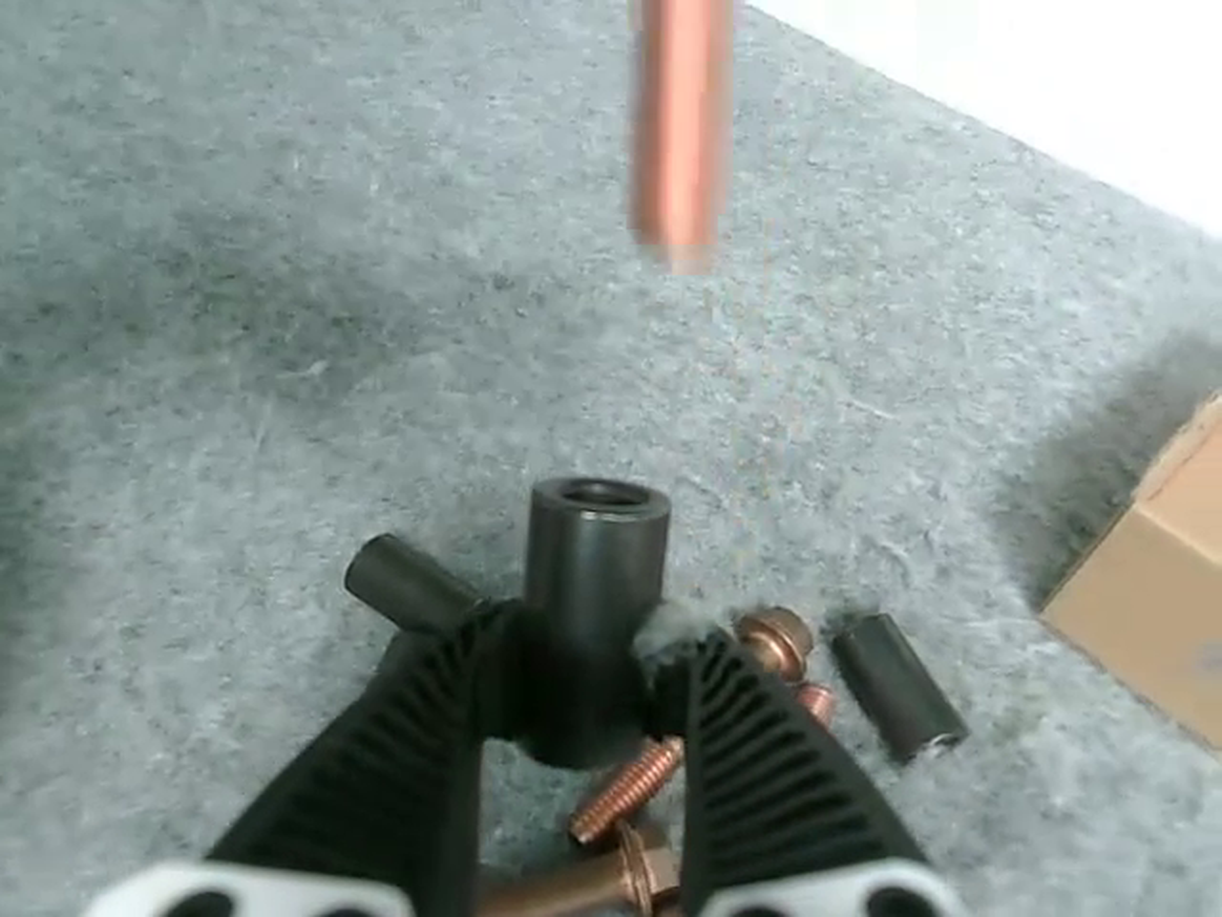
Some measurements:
What would you say the width of the loose sleeve at (900, 684) is, in centimeters? Roughly is fine. Format: JSON
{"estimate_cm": 2}
Of the loose sleeve at (900, 684) and the bolt, which sits deeper in the scene? Format: JSON
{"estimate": "loose sleeve"}
How far from the camera would you say the dark sleeve at (598, 556) is, in centimeters? Roughly is fine. Format: JSON
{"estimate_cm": 11}
